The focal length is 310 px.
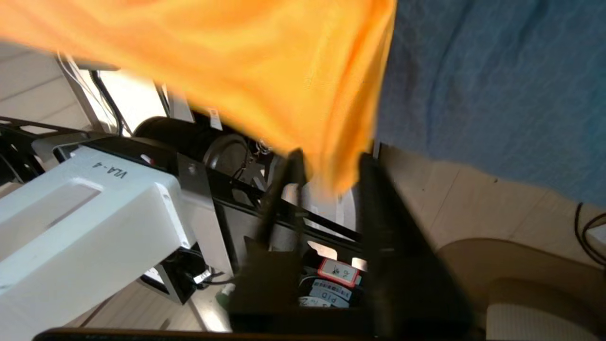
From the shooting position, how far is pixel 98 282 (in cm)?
35.6

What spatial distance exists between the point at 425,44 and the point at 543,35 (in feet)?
0.131

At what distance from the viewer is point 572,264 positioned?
2.812ft

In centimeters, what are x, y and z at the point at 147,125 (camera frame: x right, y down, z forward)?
(-27.0, -7.6, 51.5)

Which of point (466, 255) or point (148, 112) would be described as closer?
point (466, 255)

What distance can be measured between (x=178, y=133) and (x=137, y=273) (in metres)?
0.221

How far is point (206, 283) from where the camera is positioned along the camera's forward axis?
0.519 metres

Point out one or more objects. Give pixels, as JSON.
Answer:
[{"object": "garment", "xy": [265, 62]}]

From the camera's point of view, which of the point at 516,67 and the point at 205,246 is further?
the point at 205,246

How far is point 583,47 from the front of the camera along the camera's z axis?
0.343 ft

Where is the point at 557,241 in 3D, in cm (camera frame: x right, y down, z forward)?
(69.2, 19.6, 84.1)

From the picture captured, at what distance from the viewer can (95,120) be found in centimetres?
138.9

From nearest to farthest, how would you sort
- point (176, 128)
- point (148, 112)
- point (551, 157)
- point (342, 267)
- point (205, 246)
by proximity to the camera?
point (551, 157)
point (342, 267)
point (205, 246)
point (176, 128)
point (148, 112)

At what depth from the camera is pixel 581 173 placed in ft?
0.479

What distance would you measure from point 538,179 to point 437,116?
2.77 inches

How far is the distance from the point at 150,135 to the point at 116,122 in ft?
3.479

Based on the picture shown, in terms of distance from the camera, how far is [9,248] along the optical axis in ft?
1.149

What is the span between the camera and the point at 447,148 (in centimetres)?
17.5
